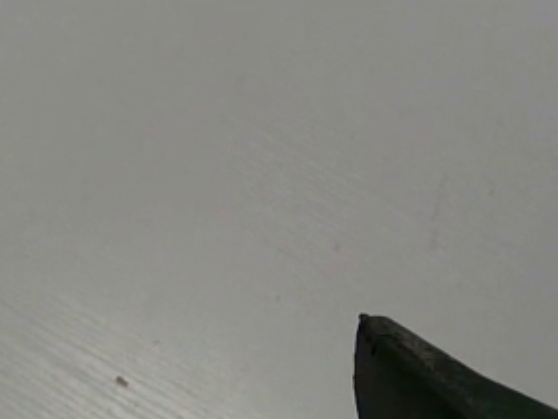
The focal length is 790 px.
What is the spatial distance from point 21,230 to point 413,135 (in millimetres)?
259

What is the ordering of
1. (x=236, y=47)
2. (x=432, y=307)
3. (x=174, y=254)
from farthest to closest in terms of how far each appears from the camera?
(x=236, y=47) → (x=432, y=307) → (x=174, y=254)

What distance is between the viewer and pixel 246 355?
0.427m

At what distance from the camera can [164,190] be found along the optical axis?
456mm

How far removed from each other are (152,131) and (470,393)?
1.264ft

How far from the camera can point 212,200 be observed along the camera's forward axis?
462mm

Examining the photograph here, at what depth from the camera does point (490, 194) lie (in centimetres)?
52.9

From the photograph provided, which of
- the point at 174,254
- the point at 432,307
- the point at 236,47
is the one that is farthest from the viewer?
the point at 236,47

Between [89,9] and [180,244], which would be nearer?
[180,244]

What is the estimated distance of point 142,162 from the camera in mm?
460

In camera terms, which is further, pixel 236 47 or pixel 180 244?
pixel 236 47

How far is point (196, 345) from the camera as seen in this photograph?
0.421m

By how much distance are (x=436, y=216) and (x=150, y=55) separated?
0.669 ft

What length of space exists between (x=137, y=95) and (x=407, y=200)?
0.585 feet

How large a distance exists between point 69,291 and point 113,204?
5.8 centimetres

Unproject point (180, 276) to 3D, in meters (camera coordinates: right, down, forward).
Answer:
(-0.055, 0.037, 0.435)

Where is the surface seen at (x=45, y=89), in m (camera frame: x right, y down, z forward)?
(-0.139, -0.072, 0.460)

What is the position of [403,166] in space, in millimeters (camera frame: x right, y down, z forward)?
(77, -27, 517)

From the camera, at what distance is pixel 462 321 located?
1.576 ft

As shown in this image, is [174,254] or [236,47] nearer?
[174,254]

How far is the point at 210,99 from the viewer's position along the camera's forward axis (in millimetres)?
494

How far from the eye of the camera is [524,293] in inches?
19.82

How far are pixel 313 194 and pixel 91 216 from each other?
0.135 metres
